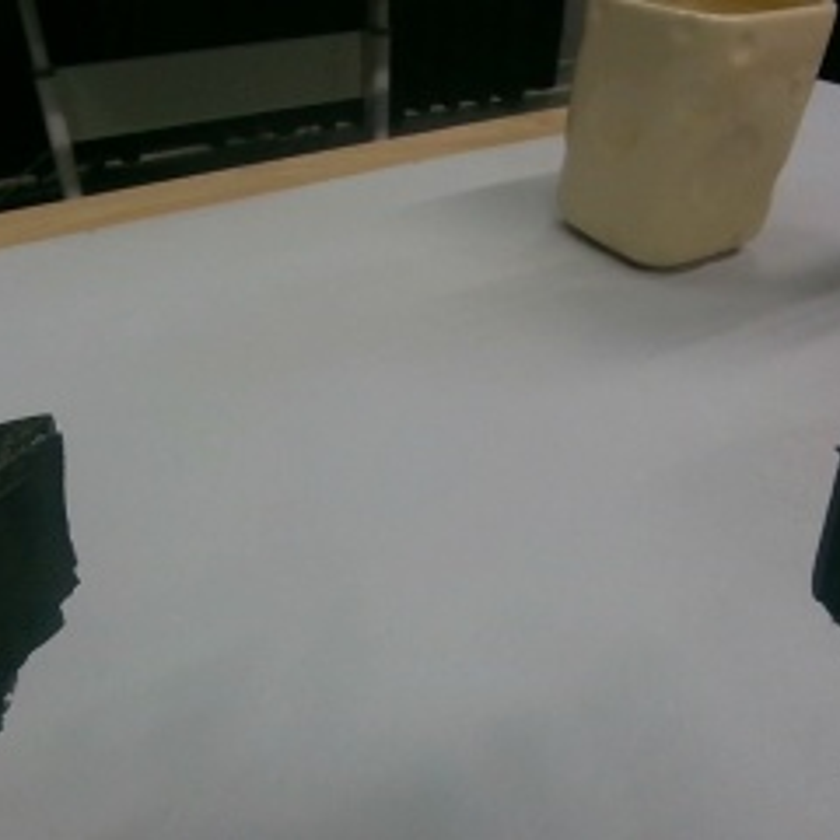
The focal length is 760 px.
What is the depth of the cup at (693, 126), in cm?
33.7
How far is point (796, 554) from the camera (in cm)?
22.4
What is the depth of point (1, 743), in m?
0.178
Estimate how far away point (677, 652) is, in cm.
19.8
